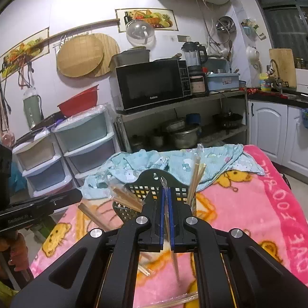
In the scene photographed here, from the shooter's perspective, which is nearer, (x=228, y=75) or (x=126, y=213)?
(x=126, y=213)

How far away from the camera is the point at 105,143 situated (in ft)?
2.768

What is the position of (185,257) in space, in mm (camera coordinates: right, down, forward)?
(63, 225, 252)

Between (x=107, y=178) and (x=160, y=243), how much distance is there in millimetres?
550

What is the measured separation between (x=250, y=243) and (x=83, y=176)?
0.918 meters

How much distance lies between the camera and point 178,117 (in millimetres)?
1314

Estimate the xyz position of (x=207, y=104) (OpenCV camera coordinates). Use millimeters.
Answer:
(558, -525, 1400)

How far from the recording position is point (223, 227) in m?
0.292

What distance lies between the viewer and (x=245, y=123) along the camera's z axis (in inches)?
48.38

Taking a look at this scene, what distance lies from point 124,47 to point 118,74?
506 mm

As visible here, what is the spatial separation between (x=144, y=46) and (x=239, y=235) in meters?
0.925

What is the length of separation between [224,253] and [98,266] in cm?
6.6

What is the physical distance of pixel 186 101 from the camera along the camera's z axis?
88.1cm

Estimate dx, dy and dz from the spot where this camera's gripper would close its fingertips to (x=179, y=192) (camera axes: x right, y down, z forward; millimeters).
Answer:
(43, 46, 181)

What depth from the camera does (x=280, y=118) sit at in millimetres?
855

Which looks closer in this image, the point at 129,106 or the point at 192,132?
the point at 129,106

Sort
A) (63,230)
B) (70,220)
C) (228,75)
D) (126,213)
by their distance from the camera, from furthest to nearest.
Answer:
1. (228,75)
2. (70,220)
3. (63,230)
4. (126,213)

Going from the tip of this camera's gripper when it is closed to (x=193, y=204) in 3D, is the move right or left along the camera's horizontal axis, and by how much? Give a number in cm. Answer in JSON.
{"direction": "right", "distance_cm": 6.9}

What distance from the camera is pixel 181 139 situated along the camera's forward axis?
3.276 feet

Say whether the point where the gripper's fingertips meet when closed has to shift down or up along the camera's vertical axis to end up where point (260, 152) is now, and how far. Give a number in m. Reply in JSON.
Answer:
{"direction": "up", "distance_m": 0.045}

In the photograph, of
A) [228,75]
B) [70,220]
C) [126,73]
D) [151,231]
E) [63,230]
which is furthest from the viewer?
[228,75]

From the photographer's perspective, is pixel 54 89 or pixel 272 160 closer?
pixel 54 89

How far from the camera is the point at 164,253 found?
10.81 inches

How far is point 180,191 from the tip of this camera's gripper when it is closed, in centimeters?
19.0

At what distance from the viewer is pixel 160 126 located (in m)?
1.137

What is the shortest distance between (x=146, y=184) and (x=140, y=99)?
23.29 inches

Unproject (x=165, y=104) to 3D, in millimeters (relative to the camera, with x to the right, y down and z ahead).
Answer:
(69, -296, 841)
